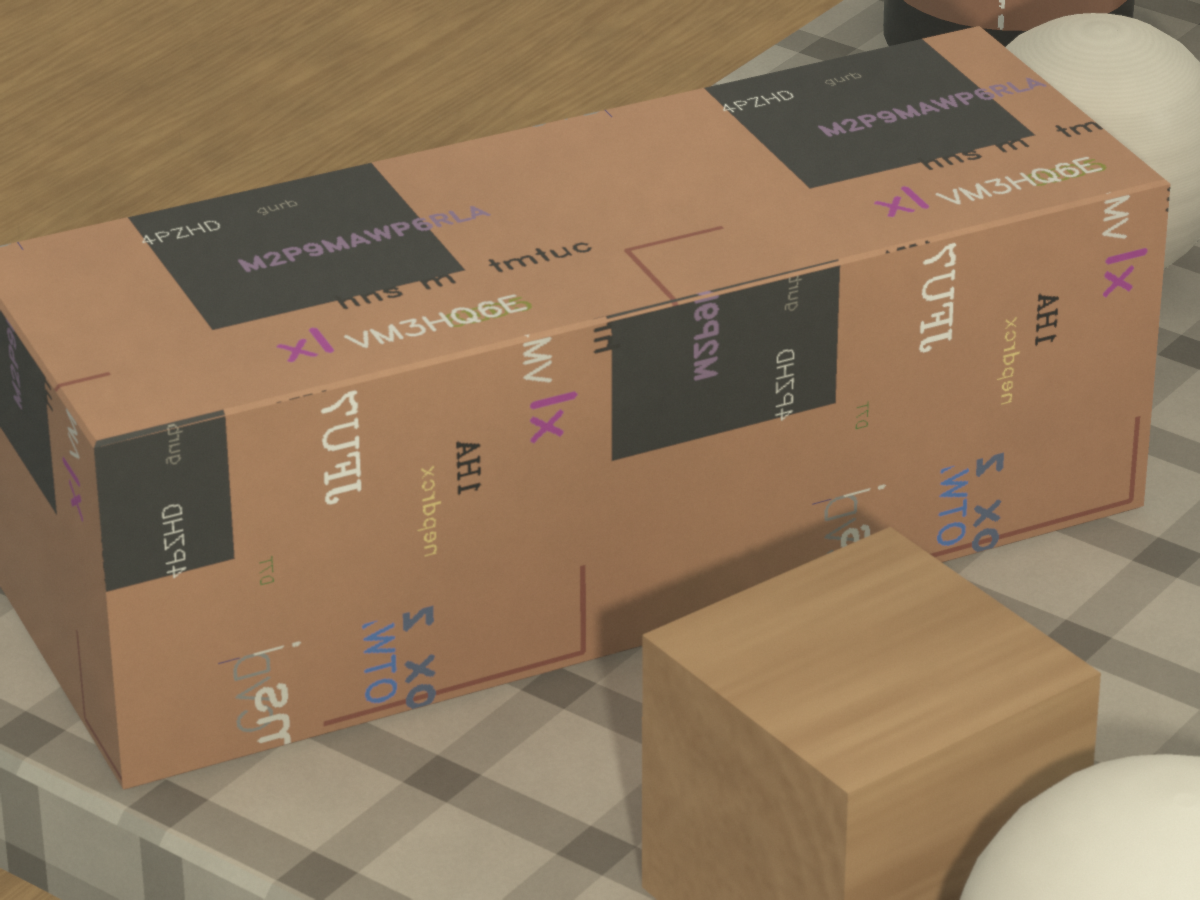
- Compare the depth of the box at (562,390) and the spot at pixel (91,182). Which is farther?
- The spot at pixel (91,182)
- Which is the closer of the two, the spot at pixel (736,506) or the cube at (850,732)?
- The cube at (850,732)
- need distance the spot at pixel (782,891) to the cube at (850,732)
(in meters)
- 0.031 m
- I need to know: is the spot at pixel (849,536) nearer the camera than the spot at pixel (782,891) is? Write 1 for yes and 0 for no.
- 0
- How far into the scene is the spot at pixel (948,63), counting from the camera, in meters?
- 0.771 m
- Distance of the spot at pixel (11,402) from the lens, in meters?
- 0.706 m
